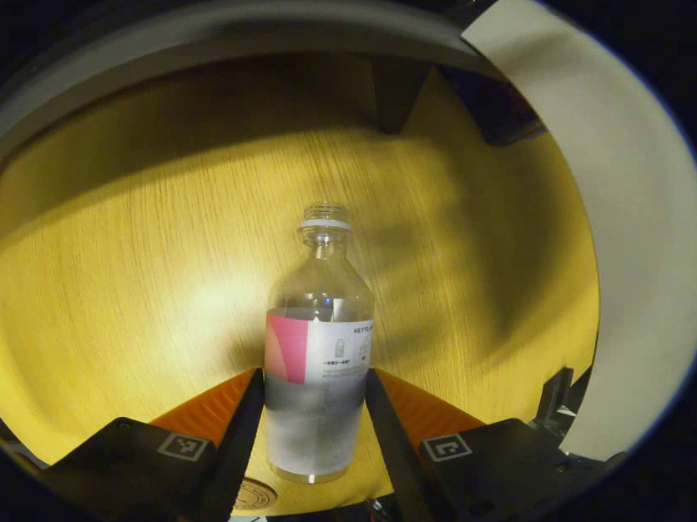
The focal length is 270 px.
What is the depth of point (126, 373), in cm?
15.3
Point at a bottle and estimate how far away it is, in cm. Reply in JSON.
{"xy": [319, 318], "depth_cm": 12.3}
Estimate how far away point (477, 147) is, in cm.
20.6
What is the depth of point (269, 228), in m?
0.177
